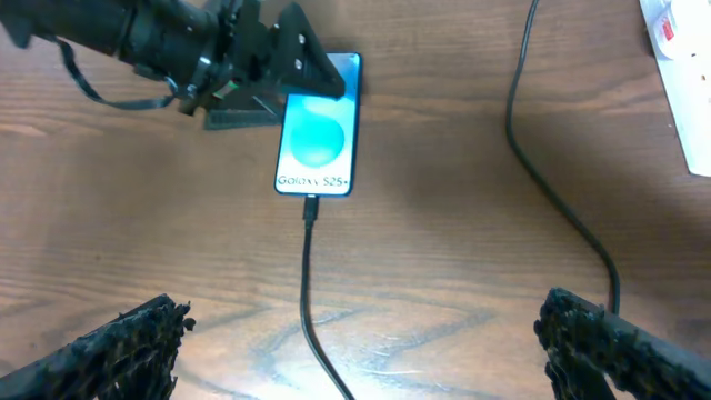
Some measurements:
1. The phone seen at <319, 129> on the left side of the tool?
Yes.
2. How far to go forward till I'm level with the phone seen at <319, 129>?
Close to 27.8cm.
